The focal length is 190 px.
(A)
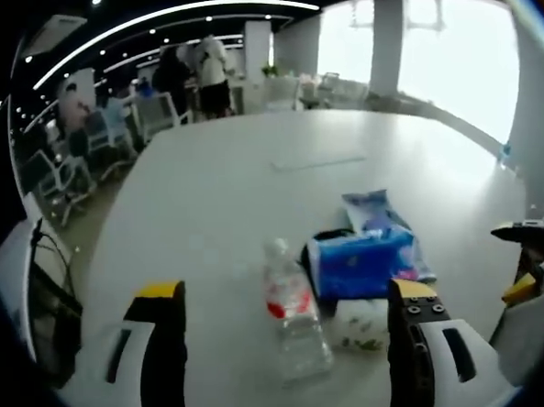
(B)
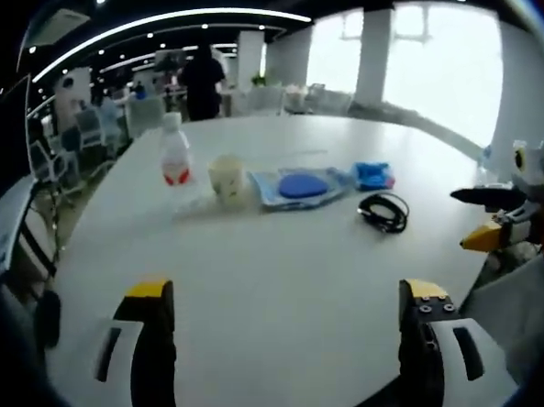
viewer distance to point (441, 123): 146 cm
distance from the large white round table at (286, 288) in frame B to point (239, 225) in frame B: 13 cm
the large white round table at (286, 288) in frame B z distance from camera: 22 cm
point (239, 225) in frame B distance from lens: 31 cm
